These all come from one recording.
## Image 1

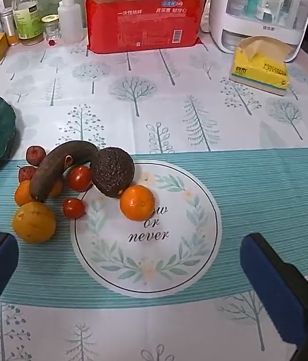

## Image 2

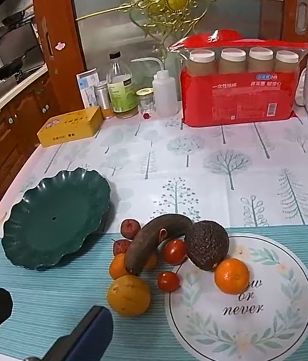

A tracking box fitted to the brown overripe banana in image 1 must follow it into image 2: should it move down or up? Down
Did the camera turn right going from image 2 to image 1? Yes
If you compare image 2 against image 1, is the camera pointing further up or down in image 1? Down
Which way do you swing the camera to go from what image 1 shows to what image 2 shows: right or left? Left
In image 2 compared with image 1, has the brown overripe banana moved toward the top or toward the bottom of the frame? Toward the bottom
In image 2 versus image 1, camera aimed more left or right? Left
